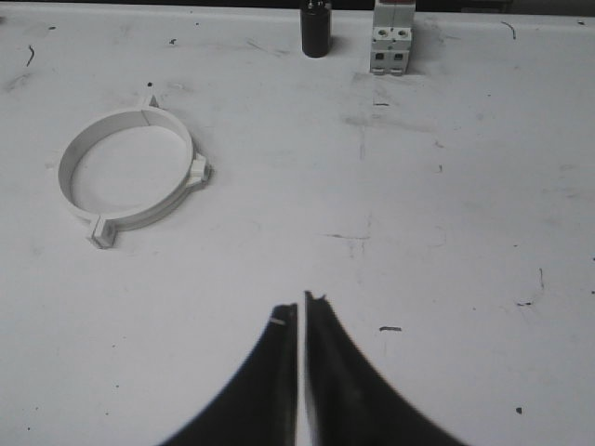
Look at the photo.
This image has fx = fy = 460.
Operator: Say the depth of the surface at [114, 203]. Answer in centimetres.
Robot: 39.9 centimetres
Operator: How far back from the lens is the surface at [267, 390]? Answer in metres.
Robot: 0.075 metres
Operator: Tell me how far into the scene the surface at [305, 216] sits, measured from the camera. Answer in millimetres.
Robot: 380 millimetres
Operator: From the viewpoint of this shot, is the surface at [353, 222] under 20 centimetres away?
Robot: No
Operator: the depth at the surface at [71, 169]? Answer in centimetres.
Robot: 41.7 centimetres
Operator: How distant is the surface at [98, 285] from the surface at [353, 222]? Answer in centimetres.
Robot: 20.9 centimetres
